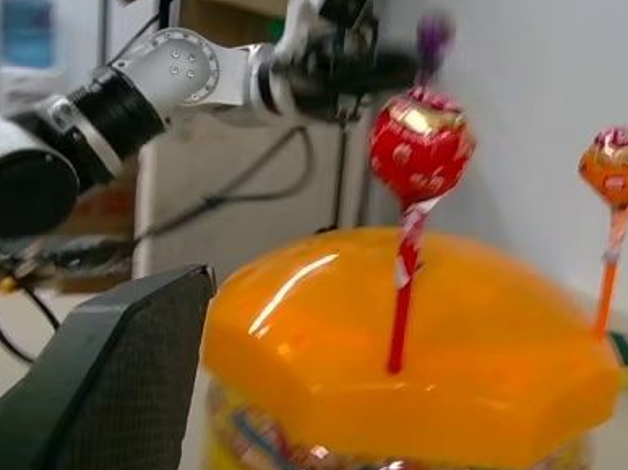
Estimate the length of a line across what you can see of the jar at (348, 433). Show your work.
True span ~ 11.9 cm
Endpoints: (206, 430), (584, 439)
Apparent span = sqrt((584 - 206)**2 + (439 - 430)**2) = 378 px
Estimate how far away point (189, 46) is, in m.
0.458
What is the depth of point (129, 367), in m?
0.071
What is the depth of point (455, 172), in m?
0.158
